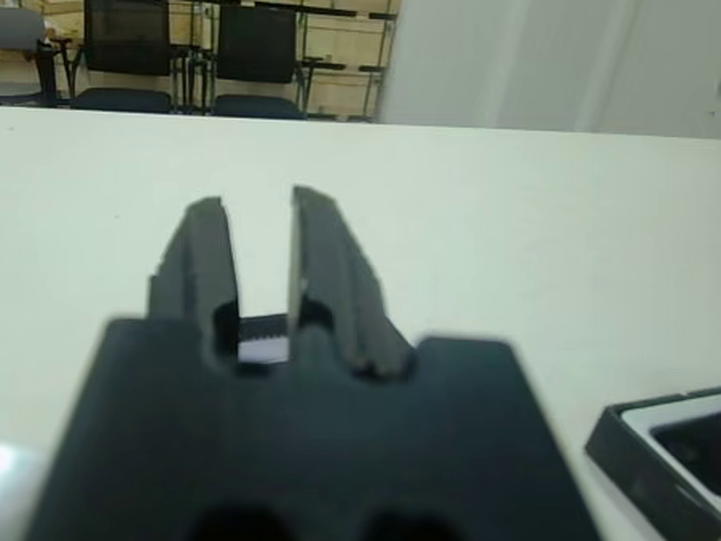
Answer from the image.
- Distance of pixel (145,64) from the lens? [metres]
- roughly 2.48 m
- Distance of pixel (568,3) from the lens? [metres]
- roughly 2.96 m
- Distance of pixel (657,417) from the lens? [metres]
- roughly 0.19 m
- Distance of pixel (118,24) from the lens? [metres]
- roughly 2.34 m
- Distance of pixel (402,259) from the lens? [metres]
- roughly 0.33 m
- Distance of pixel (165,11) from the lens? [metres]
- roughly 2.45 m
